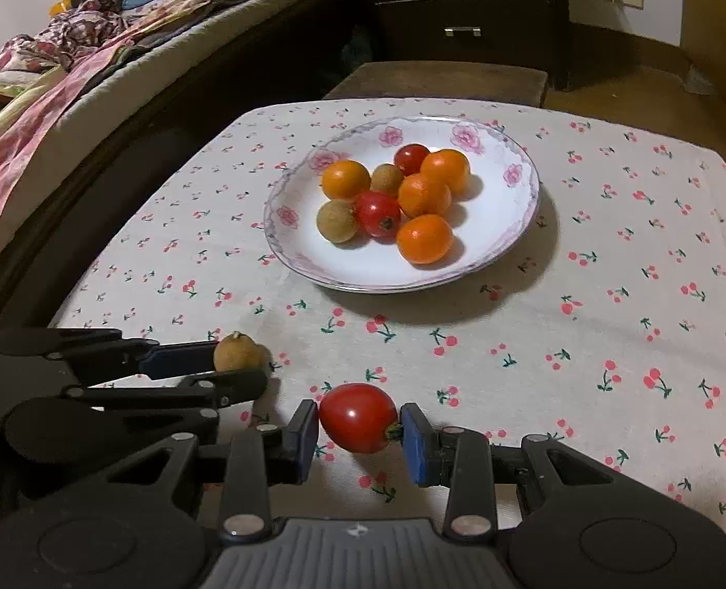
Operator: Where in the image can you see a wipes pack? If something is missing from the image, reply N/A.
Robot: N/A
Operator: Do you see a red tomato anywhere? (Y/N)
Robot: Y.
Operator: What's the distance between the spot at (234, 282) and the loose brown longan at (242, 354)? (in metres)
If something is missing from the image, reply N/A.
Robot: 0.08
Operator: Which sits in front relative to the camera, the spot at (469, 160) or the spot at (487, 77)?
Robot: spot at (469, 160)
Operator: What's the front-to-back distance from the spot at (559, 372) to the white flowered plate at (519, 210), relative to the camera? (in metres)
If something is missing from the image, reply N/A.
Robot: 0.04
Operator: From this vantage point, how far off is the spot at (368, 1)? (in metres)
Robot: 0.83
